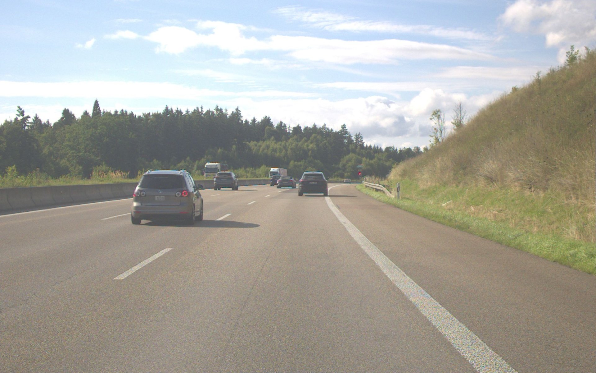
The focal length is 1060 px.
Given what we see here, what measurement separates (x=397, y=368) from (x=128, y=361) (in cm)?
215

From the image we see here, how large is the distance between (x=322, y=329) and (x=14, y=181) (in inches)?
1334

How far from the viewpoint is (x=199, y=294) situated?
13063 millimetres

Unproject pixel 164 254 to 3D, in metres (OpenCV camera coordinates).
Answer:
(-2.36, 1.28, 19.09)

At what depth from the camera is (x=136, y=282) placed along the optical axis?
47.6 ft

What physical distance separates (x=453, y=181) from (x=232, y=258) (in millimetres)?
45669

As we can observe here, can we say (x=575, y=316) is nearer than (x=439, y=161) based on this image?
Yes

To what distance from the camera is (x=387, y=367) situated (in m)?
8.31

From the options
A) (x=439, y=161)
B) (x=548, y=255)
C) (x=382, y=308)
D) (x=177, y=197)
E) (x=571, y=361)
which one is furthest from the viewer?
(x=439, y=161)

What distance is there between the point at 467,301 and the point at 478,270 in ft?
13.9

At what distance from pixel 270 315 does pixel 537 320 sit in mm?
2793

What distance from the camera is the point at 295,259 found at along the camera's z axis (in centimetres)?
1833

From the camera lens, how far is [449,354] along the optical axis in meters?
9.01

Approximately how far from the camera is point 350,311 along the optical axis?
11638mm

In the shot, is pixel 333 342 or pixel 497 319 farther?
pixel 497 319

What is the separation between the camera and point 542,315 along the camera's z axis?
11.5 m

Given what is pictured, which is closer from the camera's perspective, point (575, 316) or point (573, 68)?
point (575, 316)

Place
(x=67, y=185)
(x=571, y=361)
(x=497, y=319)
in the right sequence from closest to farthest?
(x=571, y=361)
(x=497, y=319)
(x=67, y=185)

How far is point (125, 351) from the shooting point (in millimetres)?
8945

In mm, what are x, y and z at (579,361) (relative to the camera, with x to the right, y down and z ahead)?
(2324, 1455, 8717)

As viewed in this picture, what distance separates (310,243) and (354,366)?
14151 mm

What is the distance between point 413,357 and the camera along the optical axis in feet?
29.1

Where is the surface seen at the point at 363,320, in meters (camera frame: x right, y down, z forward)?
(0.70, 1.41, 11.00)
